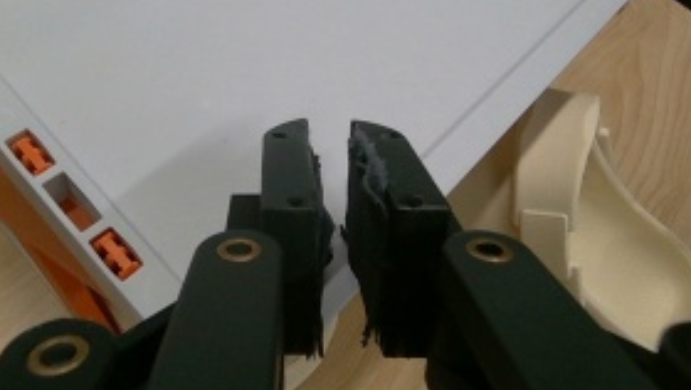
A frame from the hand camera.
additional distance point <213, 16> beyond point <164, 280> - 3 cm
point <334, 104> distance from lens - 12 cm
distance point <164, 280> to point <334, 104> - 5 cm
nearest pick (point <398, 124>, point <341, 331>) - point <398, 124>
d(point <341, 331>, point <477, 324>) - 22 cm
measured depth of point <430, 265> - 8 cm
